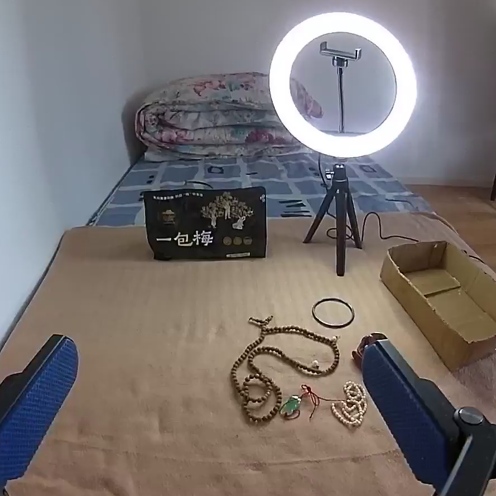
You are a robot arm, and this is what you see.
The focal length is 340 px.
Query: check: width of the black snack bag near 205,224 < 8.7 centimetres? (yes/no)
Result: No
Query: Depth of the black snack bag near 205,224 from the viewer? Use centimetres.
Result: It's about 66.7 centimetres away.
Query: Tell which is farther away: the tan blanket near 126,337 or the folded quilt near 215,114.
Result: The folded quilt is further.
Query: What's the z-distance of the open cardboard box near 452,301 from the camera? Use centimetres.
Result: Roughly 51.0 centimetres from the viewpoint.
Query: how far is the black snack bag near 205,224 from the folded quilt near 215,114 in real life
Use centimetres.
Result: Close to 77.3 centimetres.
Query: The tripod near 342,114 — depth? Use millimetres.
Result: 548 millimetres.
